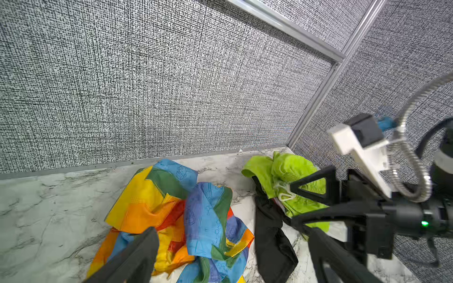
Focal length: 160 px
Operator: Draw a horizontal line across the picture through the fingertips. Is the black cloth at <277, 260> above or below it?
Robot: below
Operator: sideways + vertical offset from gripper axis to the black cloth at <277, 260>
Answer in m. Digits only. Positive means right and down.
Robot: (0.122, 0.348)
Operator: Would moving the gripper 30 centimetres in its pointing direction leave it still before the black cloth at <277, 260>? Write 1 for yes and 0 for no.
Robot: 0
